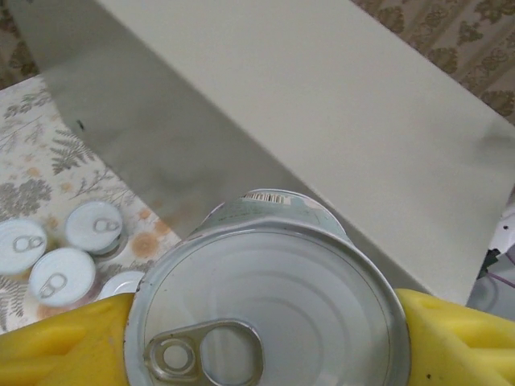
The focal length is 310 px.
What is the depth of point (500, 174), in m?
0.256
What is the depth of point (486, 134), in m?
0.275
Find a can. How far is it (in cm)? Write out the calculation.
Position in the image: (267, 297)
Edge pixels: (139, 288), (389, 286)
Span in the image = √((389 - 139)² + (288 - 286)²) = 250 px
True span ≈ 6.4 cm
Depth = focal length × true span / span in the image = 310 × 6.4 / 250 = 7.9 cm
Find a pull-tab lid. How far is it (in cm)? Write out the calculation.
Position in the image: (22, 236)
Edge pixels: (23, 219), (23, 270)
Span in the image = 270 - 219 = 51 px
True span ≈ 6.8 cm
Depth = focal length × true span / span in the image = 310 × 6.8 / 51 = 41.3 cm
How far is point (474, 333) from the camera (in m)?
0.070
